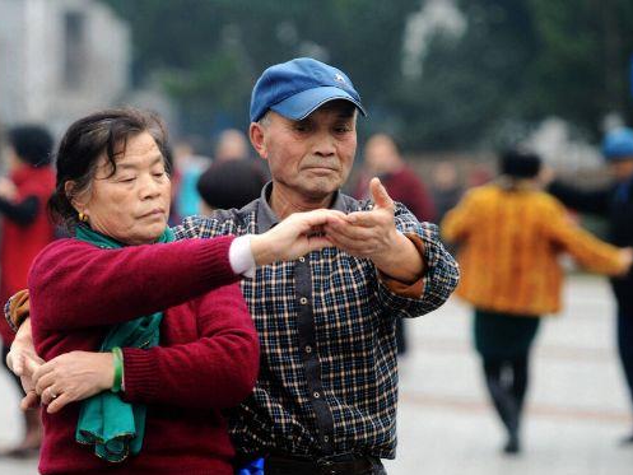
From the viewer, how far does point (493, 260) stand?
15.5 meters

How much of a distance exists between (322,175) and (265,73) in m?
0.26

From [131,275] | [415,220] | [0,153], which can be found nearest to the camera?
[131,275]

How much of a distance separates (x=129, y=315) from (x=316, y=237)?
0.37 meters

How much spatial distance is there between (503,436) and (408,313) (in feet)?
35.3

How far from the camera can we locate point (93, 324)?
4701 millimetres

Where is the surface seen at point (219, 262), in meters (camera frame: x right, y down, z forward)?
(-0.17, 0.04, 4.52)

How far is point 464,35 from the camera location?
238ft

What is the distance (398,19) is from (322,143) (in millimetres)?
73259

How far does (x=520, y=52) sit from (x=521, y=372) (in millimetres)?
55421

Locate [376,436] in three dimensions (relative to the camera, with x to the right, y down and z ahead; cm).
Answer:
(13, 43, 563)

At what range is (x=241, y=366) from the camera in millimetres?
4822

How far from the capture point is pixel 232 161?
11.5 meters

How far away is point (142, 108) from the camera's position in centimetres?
531

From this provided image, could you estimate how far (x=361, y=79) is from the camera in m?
79.1

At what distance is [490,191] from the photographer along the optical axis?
15656 millimetres

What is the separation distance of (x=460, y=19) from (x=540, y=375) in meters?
57.2

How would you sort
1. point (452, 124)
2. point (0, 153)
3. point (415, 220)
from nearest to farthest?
point (415, 220)
point (0, 153)
point (452, 124)

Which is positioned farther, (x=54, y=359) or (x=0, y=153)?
(x=0, y=153)

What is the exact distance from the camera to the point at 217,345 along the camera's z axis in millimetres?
4802

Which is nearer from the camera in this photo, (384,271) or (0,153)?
(384,271)

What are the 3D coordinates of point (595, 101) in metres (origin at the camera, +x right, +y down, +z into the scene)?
(6.03, -2.95, 56.70)

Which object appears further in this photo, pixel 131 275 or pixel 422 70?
pixel 422 70
